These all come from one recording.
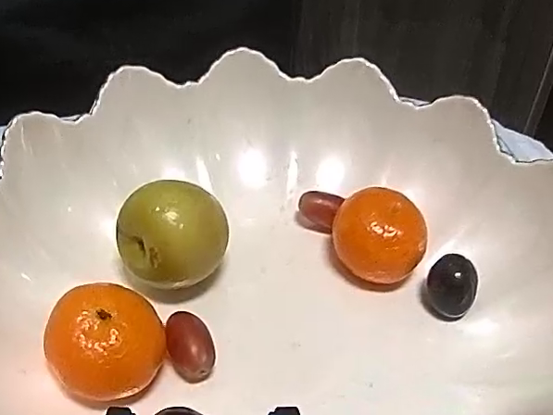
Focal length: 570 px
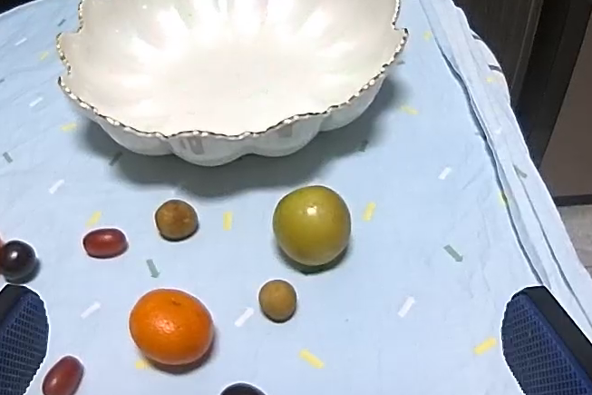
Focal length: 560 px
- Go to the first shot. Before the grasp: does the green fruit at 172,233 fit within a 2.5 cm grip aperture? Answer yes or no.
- no
